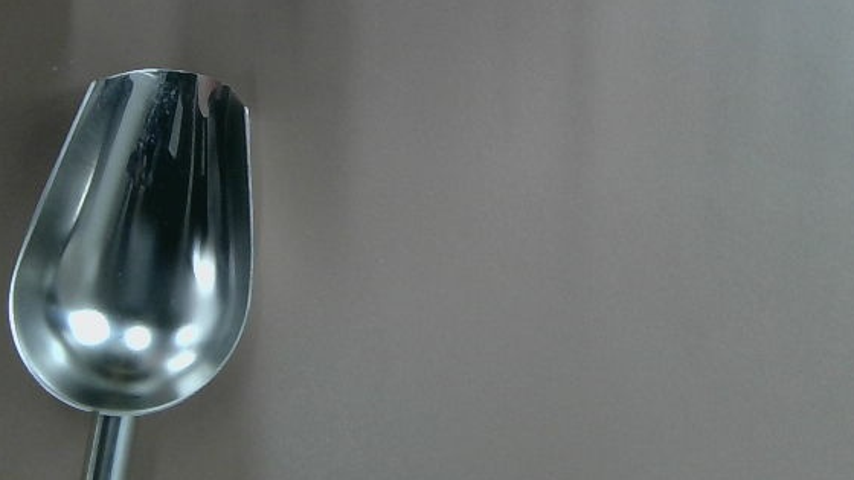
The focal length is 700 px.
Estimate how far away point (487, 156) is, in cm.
34.0
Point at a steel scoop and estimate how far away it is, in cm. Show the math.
Pixel: (136, 252)
Endpoints: (22, 248), (244, 329)
Apparent size = √((244 - 22)² + (329 - 248)²) = 236 px
Physical size ≈ 9.8 cm
Distance from the camera = focal length · physical size / apparent size = 700 · 9.8 / 236 = 29.1 cm
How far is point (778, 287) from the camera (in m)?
0.35
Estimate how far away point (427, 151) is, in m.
0.34
